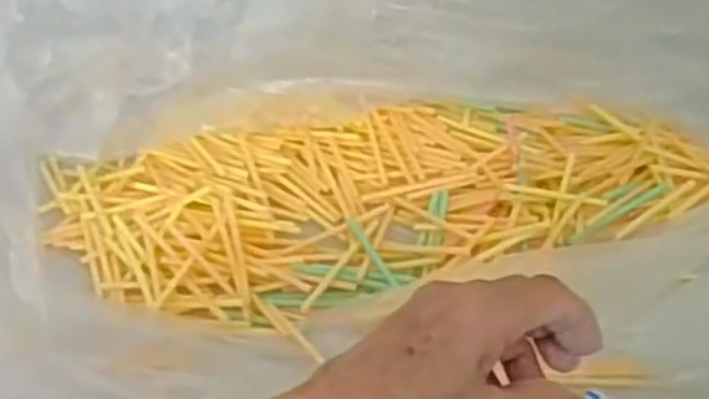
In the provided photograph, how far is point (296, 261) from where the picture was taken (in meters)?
0.472

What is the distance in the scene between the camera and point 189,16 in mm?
550

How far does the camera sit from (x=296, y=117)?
21.26 inches

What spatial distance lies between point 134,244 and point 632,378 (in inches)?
10.76

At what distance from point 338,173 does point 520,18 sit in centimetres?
14.3

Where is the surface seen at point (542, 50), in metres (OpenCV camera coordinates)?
(0.115, -0.090, 0.525)

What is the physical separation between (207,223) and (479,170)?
153mm

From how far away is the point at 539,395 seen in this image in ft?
1.029

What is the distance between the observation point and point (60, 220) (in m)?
0.514

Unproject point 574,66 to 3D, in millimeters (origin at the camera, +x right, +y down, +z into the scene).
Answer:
(134, -81, 526)

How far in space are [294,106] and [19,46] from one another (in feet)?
0.493

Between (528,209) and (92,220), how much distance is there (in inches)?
9.48

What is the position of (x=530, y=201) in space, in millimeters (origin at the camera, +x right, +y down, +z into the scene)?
(96, 1, 467)

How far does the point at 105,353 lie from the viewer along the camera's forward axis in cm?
41.3

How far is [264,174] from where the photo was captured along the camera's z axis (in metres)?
0.520

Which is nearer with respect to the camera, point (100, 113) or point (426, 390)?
point (426, 390)

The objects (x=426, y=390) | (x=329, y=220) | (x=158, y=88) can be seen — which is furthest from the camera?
(x=158, y=88)

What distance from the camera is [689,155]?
46.9 cm

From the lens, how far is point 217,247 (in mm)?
475

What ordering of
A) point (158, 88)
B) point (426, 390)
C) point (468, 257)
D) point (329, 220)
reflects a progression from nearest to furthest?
1. point (426, 390)
2. point (468, 257)
3. point (329, 220)
4. point (158, 88)

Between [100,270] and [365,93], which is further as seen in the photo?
[365,93]

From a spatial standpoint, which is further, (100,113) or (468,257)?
(100,113)

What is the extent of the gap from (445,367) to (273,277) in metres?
0.199
